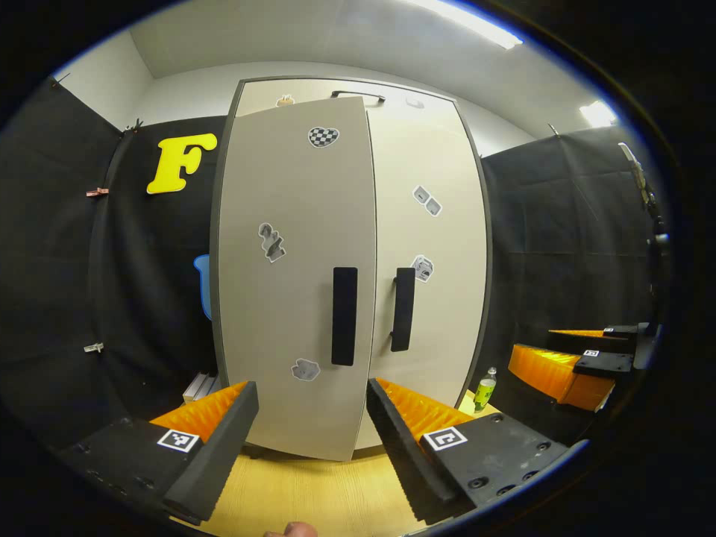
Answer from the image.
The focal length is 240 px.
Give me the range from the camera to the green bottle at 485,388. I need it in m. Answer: 0.630 metres.
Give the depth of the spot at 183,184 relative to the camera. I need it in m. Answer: 0.759 metres.
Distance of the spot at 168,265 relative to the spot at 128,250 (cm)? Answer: 20.4 centimetres.
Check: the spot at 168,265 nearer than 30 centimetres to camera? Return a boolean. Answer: False
